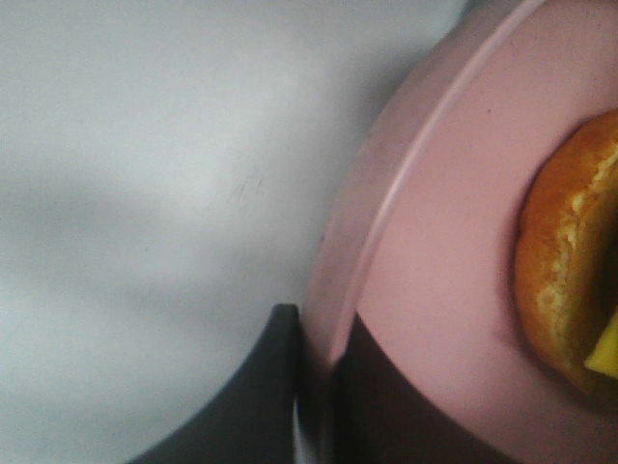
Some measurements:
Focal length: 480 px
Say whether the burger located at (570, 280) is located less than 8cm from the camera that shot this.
No
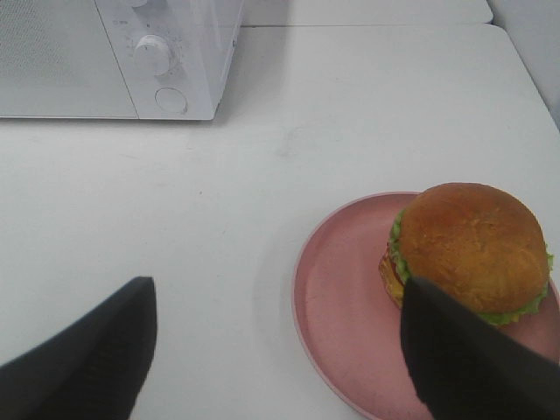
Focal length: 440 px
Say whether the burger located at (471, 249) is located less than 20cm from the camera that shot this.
No
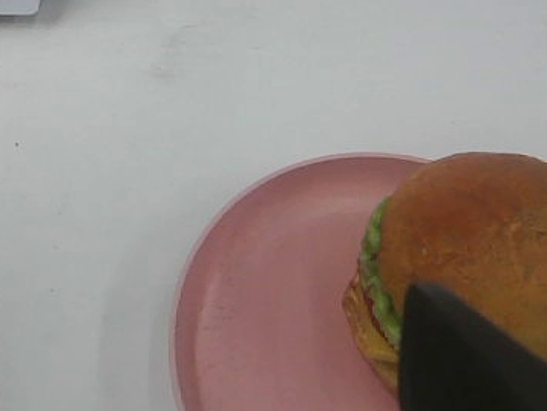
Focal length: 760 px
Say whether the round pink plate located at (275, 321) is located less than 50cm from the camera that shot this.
Yes
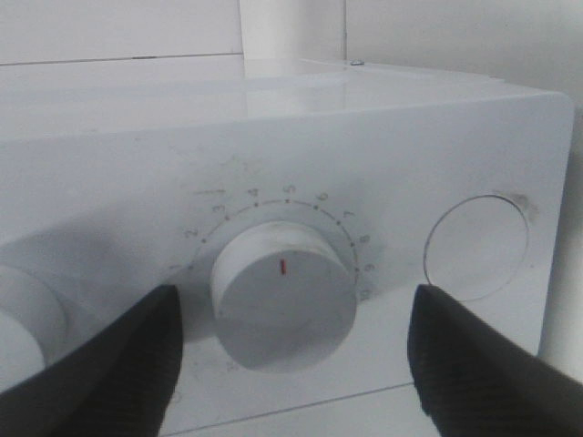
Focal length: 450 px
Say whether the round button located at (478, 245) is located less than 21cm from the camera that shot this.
Yes
